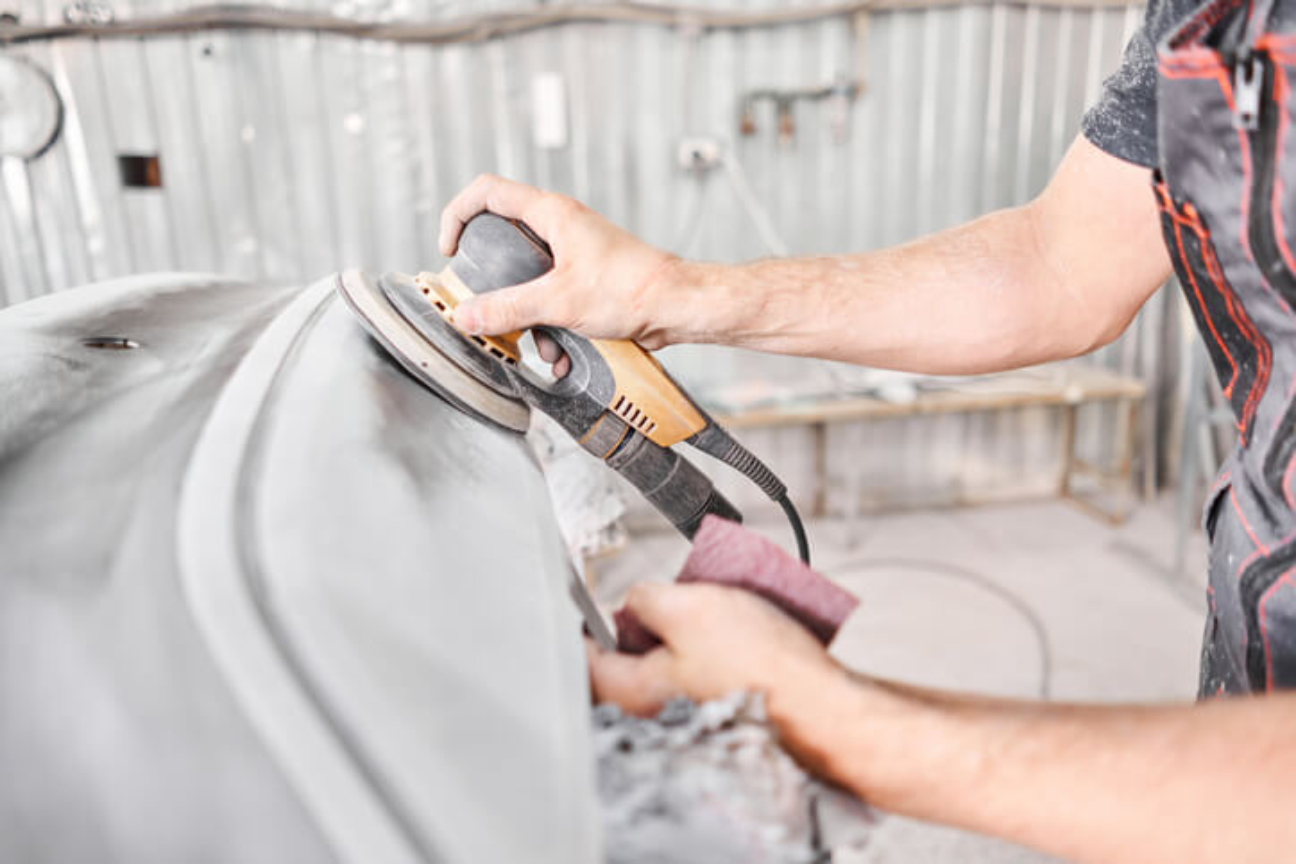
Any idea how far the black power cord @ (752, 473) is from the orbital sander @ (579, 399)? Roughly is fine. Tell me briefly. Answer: Around 15 centimeters.
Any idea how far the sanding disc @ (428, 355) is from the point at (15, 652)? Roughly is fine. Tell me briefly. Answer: Around 27 centimeters.
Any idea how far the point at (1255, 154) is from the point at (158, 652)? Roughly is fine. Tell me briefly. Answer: Around 51 centimeters.
